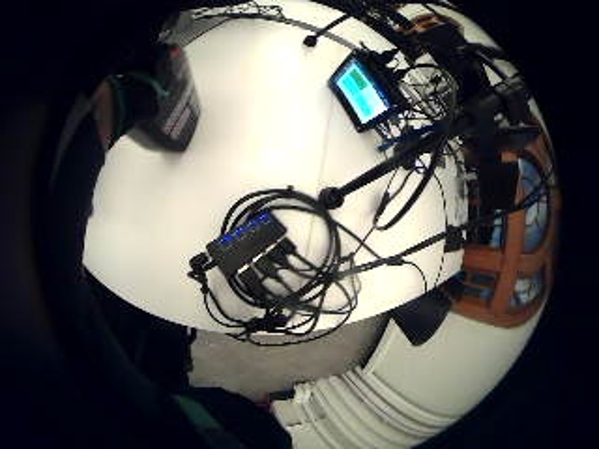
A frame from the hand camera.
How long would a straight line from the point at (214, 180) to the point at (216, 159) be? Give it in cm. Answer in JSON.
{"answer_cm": 3.1}
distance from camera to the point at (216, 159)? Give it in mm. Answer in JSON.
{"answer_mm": 170}
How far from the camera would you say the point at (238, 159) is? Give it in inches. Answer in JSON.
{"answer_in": 7.0}
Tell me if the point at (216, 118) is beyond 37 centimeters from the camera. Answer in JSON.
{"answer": false}
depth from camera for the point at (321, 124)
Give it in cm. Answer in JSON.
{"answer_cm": 21.6}
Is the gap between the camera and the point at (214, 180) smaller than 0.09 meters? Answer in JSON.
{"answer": false}
